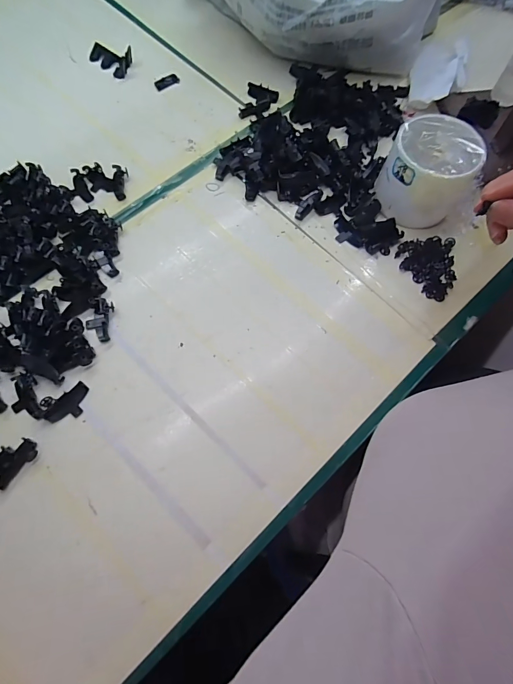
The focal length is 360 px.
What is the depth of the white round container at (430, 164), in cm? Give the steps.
Edges: (453, 116), (404, 227)
Actual span ≈ 12.8 cm
Span in the image = √((453 - 404)² + (227 - 116)²) = 121 px
Distance = focal length × actual span / span in the image = 360 × 12.8 / 121 = 38.1 cm
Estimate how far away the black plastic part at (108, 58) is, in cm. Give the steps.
Edges: (89, 60), (132, 60)
Actual span ≈ 5.7 cm
Span in the image = 132 - 89 = 43 px
Distance = focal length × actual span / span in the image = 360 × 5.7 / 43 = 47.7 cm
